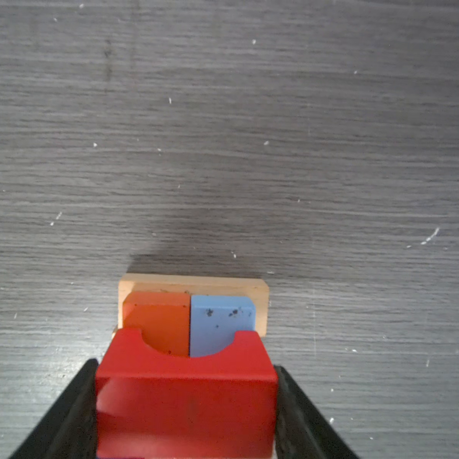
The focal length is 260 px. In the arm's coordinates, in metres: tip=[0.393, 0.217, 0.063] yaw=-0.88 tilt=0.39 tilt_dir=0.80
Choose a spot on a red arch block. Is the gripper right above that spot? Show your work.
Red arch block: at (186, 401)
Going straight down, the gripper lands at: (196, 377)
Gap right in the picture ≈ -0.002 m
Gap up in the picture ≈ 0.004 m
Picture right, in the arm's axes = (cos(yaw), sin(yaw)) = (cos(-0.88), sin(-0.88)) = (0.637, -0.771)
Picture up, in the arm's axes = (-sin(yaw), cos(yaw)) = (0.771, 0.637)
Move = gap right · picture right + gap up · picture up = -0.002 · (0.637, -0.771) + 0.004 · (0.771, 0.637) = (0.002, 0.004) m
Goal = tip + move = (0.393, 0.217) + (0.002, 0.004) = (0.395, 0.221) m
Length of the move = √(0.002² + 0.004²) = 0.004 m
Lined up (within 0.02 m)? 0.004 < 0.02, so yes
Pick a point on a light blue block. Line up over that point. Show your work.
Light blue block: at (220, 318)
Going straight down, the gripper lands at: (196, 377)
Gap right in the picture ≈ 0.010 m
Gap up in the picture ≈ 0.015 m
Picture right, in the arm's axes = (cos(yaw), sin(yaw)) = (cos(-0.88), sin(-0.88)) = (0.637, -0.771)
Picture up, in the arm's axes = (-sin(yaw), cos(yaw)) = (0.771, 0.637)
Move = gap right · picture right + gap up · picture up = 0.010 · (0.637, -0.771) + 0.015 · (0.771, 0.637) = (0.018, 0.002) m
Goal = tip + move = (0.393, 0.217) + (0.018, 0.002) = (0.411, 0.219) m
Length of the move = √(0.018² + 0.002²) = 0.018 m
Lined up before moving (within 0.02 m)? 0.018 < 0.02, so yes
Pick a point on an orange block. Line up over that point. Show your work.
Orange block: at (158, 318)
Going straight down, the gripper lands at: (196, 377)
Gap right in the picture ≈ -0.016 m
Gap up in the picture ≈ 0.015 m
Picture right, in the arm's axes = (cos(yaw), sin(yaw)) = (cos(-0.88), sin(-0.88)) = (0.637, -0.771)
Picture up, in the arm's axes = (-sin(yaw), cos(yaw)) = (0.771, 0.637)
Move = gap right · picture right + gap up · picture up = -0.016 · (0.637, -0.771) + 0.015 · (0.771, 0.637) = (0.001, 0.022) m
Goal = tip + move = (0.393, 0.217) + (0.001, 0.022) = (0.394, 0.239) m
Length of the move = √(0.001² + 0.022²) = 0.022 m
Lined up before moving (within 0.02 m)? 0.022 ≥ 0.02, so no
